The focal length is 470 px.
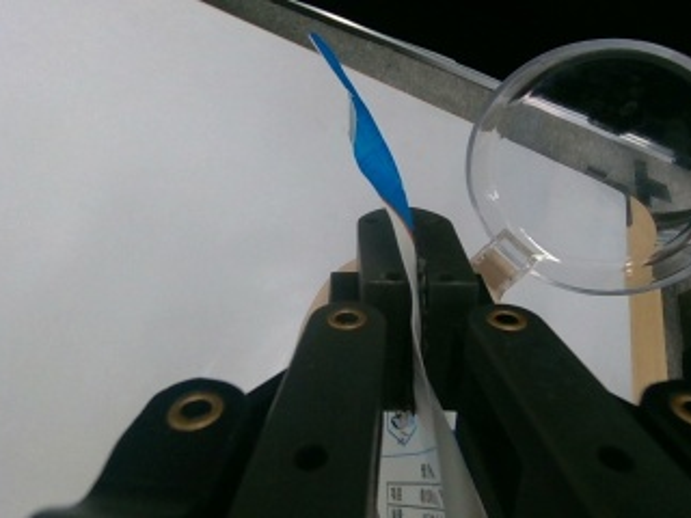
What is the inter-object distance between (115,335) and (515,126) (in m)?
0.199

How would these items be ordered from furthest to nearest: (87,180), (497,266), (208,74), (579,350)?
(208,74) > (579,350) > (87,180) > (497,266)

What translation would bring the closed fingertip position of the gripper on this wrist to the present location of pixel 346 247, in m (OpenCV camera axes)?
(-0.015, -0.009, 0.173)

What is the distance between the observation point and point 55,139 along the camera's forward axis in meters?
0.273

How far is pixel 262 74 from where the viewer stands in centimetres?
33.8

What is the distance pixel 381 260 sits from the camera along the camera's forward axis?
4.09 inches

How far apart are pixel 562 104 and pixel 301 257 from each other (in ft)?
0.542

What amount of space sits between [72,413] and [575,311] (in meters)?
0.287

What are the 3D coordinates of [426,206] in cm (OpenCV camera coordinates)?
(5.5, -3.6, 31.5)

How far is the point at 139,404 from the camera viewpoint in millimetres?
216

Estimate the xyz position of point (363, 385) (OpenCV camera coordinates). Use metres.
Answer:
(0.003, 0.017, 0.063)

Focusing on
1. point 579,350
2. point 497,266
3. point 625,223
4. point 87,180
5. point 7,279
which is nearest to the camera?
point 497,266

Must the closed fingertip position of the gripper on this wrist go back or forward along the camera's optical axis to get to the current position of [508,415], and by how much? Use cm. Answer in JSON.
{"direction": "back", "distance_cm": 4.9}

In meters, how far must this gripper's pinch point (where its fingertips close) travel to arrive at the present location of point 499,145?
0.069

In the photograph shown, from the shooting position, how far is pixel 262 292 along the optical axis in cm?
25.6

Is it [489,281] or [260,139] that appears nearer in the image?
[489,281]

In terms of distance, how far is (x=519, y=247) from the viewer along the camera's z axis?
6.58 inches

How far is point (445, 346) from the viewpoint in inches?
3.62

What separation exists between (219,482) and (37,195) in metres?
0.257

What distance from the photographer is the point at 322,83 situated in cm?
34.9

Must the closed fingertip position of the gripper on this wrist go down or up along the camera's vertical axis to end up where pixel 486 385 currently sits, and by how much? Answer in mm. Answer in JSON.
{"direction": "down", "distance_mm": 17}

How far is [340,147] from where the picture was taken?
0.322 metres

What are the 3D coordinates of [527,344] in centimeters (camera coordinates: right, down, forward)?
(2.8, 1.3, 7.1)

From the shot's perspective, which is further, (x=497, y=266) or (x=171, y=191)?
(x=171, y=191)

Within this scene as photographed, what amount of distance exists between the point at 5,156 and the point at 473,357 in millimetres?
286

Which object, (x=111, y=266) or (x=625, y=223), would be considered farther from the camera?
(x=625, y=223)

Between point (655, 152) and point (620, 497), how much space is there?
130 millimetres
